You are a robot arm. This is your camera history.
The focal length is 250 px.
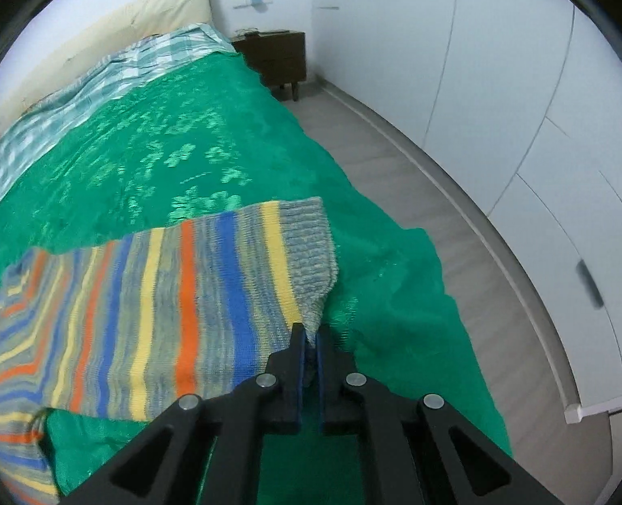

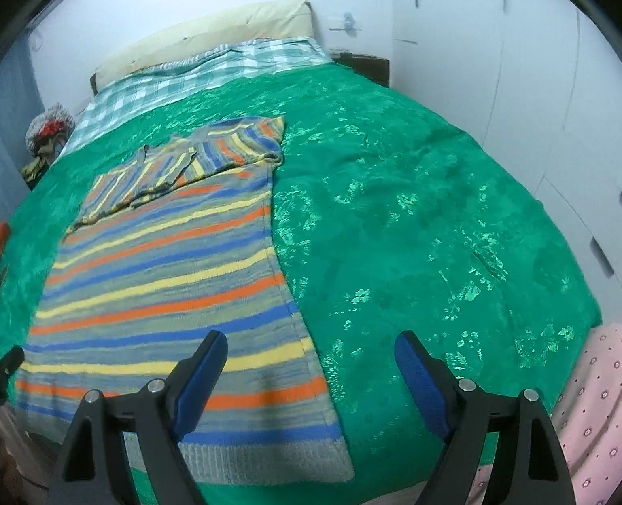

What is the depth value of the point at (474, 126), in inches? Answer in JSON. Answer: {"estimate_in": 35.3}
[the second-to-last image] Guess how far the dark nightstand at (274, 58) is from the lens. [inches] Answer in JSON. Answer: {"estimate_in": 38.0}
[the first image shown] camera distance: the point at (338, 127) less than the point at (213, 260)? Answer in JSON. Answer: {"estimate": false}
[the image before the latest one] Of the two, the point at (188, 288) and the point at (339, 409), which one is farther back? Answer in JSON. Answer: {"estimate": "point at (188, 288)"}
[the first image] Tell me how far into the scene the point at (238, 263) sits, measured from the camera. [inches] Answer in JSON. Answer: {"estimate_in": 4.4}
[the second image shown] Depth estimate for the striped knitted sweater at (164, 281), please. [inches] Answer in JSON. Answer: {"estimate_in": 7.8}
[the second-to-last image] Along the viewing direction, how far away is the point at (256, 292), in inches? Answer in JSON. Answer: {"estimate_in": 4.2}
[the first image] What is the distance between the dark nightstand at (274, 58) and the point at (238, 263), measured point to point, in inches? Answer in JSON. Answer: {"estimate_in": 51.6}
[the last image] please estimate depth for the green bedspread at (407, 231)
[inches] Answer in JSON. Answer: {"estimate_in": 8.1}
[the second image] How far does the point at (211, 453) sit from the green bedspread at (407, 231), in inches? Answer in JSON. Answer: {"estimate_in": 8.9}
